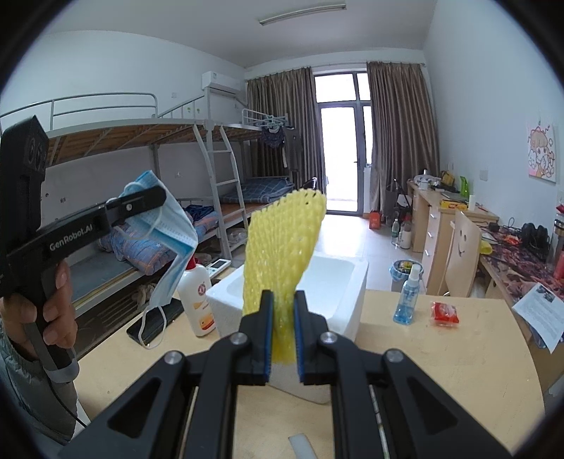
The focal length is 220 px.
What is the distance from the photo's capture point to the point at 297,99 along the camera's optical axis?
321.1cm

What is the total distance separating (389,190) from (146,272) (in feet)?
10.84

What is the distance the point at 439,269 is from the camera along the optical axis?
1363mm

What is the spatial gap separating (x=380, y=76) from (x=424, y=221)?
2498 millimetres

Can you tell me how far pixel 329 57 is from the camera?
8.857 ft

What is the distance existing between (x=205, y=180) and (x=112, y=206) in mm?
3291

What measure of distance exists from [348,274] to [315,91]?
3873 mm

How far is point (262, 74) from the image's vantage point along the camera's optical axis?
10.731 feet

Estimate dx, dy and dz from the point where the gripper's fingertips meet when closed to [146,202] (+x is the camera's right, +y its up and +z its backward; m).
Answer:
(-0.115, 0.068, -0.023)

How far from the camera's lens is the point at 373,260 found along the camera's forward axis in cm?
218.1

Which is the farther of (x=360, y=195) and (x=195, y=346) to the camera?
(x=360, y=195)

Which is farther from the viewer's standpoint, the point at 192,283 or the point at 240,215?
the point at 240,215

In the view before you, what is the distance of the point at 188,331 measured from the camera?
408 millimetres

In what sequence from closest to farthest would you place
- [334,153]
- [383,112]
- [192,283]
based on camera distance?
[192,283]
[383,112]
[334,153]

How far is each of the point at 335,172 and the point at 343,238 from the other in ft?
4.83

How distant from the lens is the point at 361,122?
10.189ft

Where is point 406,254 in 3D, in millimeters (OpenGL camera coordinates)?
(1447, -163, -2225)

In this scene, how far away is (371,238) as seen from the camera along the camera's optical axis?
274.9cm

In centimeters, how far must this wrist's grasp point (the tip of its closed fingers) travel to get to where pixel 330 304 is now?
25.8

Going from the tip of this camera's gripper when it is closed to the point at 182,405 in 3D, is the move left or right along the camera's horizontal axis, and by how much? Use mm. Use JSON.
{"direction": "left", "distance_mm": 35}

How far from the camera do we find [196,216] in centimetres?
187.9

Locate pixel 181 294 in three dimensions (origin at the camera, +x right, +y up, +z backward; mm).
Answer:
(-183, -98, -355)

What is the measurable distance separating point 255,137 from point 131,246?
2.81 meters

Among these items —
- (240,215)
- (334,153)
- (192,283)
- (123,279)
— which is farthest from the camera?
(334,153)

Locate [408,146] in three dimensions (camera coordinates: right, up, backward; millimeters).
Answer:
(2011, 1494, -2794)

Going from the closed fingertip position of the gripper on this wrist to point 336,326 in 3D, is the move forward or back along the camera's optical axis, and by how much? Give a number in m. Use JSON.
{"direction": "forward", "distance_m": 0.069}

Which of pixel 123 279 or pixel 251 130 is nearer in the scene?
pixel 123 279
